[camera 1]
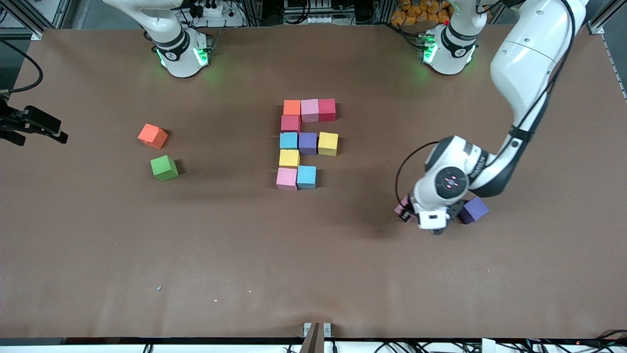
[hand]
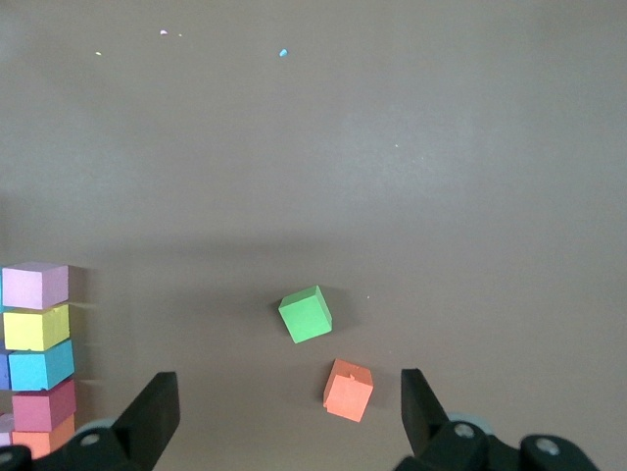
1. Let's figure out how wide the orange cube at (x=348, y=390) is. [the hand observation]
About 68 millimetres across.
